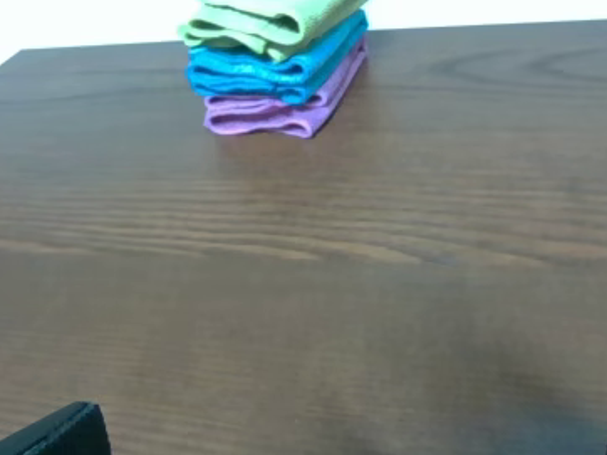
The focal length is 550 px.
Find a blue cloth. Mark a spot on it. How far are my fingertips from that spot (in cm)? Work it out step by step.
Where the fingertips would meet: at (346, 434), depth: about 9.5 cm
Blue cloth: at (227, 71), depth: about 42.3 cm
Forward = object depth - fingertip depth = 42.3 - 9.5 = 32.8 cm
Right of the fingertips: about -9.6 cm
Down from the fingertips: about -16.6 cm
Distance = sqrt(forward^2 + right^2 + down^2) = sqrt(32.8^2 + (-9.6)^2 + (-16.6)^2) = 38.0 cm
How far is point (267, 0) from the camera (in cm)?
39.3
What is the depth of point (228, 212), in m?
0.383
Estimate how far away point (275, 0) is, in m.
0.394
